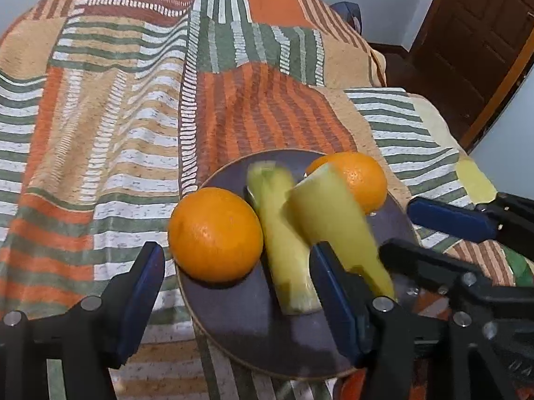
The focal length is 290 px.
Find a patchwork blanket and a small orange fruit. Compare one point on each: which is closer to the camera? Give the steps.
Patchwork blanket: at (132, 83), depth: about 32.0 cm
Small orange fruit: at (215, 235), depth: about 16.4 cm
Comparison: 16.4 < 32.0
Answer: small orange fruit
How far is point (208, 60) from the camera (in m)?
0.350
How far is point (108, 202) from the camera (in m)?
0.208
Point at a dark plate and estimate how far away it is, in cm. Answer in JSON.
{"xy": [241, 318], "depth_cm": 17.5}
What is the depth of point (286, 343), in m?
0.166
